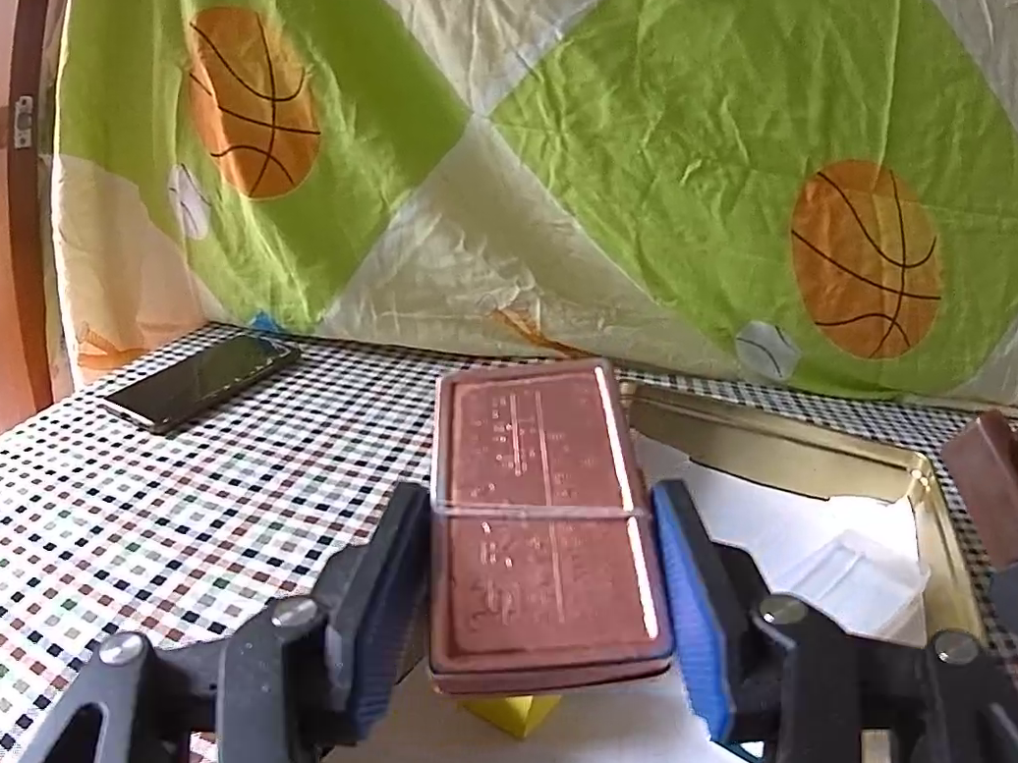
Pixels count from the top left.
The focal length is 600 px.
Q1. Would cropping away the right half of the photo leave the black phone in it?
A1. Yes

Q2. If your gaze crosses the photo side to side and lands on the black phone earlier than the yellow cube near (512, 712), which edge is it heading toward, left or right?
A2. Right

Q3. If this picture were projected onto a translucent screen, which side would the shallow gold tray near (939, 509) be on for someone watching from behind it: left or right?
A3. Left

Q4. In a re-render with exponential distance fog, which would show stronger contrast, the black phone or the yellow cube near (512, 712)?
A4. The yellow cube

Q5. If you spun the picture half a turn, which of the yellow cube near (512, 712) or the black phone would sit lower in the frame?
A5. The black phone

